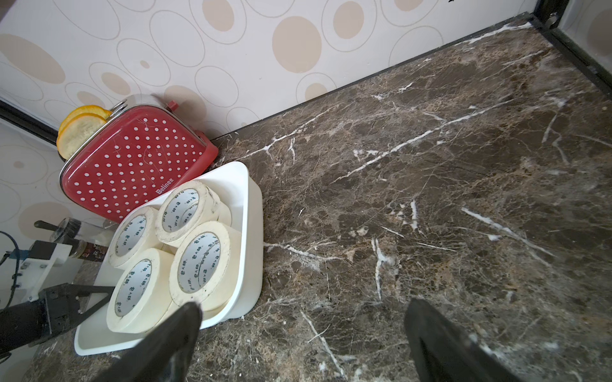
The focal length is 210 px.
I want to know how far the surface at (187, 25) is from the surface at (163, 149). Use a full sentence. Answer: The straight-line distance between the surface at (187, 25) and the surface at (163, 149) is 241 millimeters.
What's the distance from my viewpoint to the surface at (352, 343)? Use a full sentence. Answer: The depth of the surface at (352, 343) is 247 millimeters.
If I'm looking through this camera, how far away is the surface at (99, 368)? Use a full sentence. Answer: The surface at (99, 368) is at a depth of 400 millimeters.
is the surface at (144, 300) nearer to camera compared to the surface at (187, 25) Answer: yes
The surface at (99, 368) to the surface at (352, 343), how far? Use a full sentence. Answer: The Euclidean distance from the surface at (99, 368) to the surface at (352, 343) measures 489 millimeters.
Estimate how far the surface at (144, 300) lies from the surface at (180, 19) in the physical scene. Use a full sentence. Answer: The distance separating the surface at (180, 19) and the surface at (144, 300) is roughly 479 millimeters.
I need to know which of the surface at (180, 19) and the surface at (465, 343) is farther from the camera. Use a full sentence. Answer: Comparing the surface at (465, 343) and the surface at (180, 19), the more distant object is the surface at (180, 19).
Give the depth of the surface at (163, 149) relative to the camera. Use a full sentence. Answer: The depth at the surface at (163, 149) is 462 millimeters.
